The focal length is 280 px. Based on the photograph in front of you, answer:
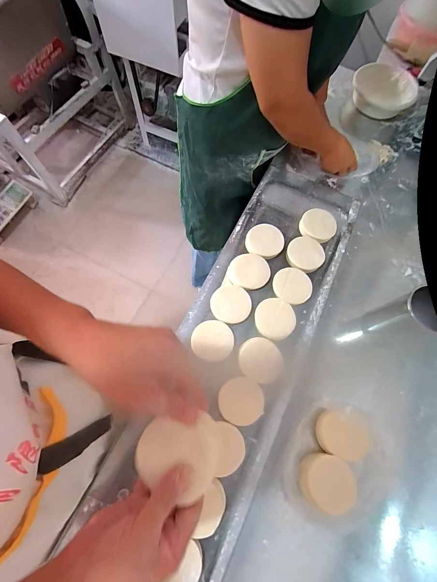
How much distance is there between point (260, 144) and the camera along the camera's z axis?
2.269 ft

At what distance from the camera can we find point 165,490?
28.2 centimetres

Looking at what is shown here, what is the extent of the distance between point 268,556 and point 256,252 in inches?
23.10

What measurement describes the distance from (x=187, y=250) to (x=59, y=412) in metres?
1.35

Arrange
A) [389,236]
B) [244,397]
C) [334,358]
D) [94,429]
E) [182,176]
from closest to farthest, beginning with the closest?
1. [94,429]
2. [244,397]
3. [334,358]
4. [389,236]
5. [182,176]

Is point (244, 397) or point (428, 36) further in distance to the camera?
point (428, 36)

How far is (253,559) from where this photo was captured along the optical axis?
49.5 cm

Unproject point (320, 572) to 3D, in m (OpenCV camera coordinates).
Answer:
(0.178, 0.494, 0.485)

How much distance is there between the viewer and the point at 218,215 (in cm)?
90.4

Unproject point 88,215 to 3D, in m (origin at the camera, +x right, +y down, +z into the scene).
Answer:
(-0.834, -0.483, 1.777)

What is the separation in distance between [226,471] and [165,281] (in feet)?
3.81

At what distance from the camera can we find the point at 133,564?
24.6 centimetres

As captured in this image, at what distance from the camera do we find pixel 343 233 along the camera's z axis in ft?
2.31

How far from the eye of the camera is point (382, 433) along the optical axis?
0.55m

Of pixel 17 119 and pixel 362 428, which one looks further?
pixel 17 119

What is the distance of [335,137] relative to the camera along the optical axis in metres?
0.64

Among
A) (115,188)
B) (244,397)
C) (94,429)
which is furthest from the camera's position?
(115,188)

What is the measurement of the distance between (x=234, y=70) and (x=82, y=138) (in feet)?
5.88

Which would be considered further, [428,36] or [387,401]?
[428,36]

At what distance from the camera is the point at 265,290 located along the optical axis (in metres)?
0.63

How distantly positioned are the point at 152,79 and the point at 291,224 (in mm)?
1371

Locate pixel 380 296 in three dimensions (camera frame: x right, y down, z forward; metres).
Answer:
(0.402, 0.013, 0.684)

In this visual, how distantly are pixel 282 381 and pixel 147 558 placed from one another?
1.180 feet
